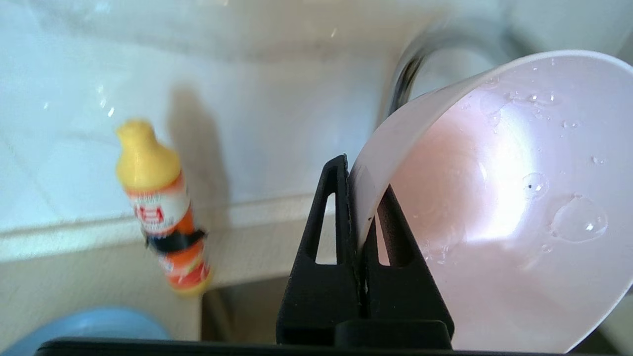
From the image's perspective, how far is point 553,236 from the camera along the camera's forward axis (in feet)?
0.512

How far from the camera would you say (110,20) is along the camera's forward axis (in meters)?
0.323

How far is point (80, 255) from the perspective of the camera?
46.9cm

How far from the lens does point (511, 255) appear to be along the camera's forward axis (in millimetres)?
164

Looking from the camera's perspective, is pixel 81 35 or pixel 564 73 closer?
pixel 564 73

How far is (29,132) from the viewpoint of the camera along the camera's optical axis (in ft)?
1.223

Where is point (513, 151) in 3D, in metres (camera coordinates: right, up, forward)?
(0.095, 0.013, 0.155)

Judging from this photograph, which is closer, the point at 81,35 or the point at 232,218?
the point at 81,35

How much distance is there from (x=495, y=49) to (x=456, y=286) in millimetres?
396

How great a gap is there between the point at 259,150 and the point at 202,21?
0.575 feet

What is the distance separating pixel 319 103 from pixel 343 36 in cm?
8.7

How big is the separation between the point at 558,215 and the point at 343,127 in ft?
1.083

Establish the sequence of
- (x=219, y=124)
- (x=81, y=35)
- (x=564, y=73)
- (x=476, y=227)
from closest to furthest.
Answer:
1. (x=564, y=73)
2. (x=476, y=227)
3. (x=81, y=35)
4. (x=219, y=124)

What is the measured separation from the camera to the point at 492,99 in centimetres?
14.1

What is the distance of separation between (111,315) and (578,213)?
45.7 cm

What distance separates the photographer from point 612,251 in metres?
0.142

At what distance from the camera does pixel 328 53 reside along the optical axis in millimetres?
390

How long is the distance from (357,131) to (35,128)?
397 mm

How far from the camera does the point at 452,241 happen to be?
0.557 ft

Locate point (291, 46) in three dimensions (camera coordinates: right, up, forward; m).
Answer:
(-0.029, 0.154, 0.376)

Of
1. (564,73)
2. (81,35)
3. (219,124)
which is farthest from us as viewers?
(219,124)

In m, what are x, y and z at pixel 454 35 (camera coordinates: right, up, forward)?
(0.175, 0.183, 0.410)
